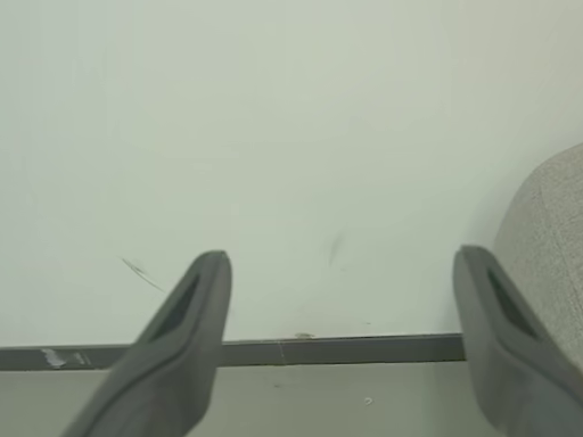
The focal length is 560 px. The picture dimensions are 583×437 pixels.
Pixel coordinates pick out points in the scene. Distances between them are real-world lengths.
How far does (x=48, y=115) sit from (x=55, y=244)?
176 millimetres

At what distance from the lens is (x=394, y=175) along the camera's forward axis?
21.63 inches

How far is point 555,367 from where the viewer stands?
75 mm

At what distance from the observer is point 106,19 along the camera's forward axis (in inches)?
20.21

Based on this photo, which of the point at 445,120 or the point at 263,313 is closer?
the point at 445,120

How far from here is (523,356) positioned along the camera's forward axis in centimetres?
7.7

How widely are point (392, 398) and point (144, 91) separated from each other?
1.430 ft

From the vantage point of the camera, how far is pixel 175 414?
84 millimetres

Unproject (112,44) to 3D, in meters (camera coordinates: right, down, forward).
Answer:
(-0.163, -0.157, 0.525)

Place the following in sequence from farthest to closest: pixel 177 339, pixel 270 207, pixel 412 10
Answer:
pixel 270 207
pixel 412 10
pixel 177 339

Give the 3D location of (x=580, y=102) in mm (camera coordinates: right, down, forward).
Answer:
(241, -97, 475)

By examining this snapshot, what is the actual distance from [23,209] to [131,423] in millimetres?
662

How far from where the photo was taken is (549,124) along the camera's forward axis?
491mm

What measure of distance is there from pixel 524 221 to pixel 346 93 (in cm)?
19.3

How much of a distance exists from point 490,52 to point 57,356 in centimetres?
69.4

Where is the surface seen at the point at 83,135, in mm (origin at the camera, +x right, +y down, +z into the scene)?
(-213, -85, 591)

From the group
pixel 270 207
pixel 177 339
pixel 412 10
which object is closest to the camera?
pixel 177 339

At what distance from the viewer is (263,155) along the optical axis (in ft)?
1.852

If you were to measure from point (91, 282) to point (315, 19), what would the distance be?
437mm

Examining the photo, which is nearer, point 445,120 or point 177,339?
point 177,339

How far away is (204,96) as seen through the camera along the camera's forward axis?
0.538 meters

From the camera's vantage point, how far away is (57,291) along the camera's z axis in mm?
741
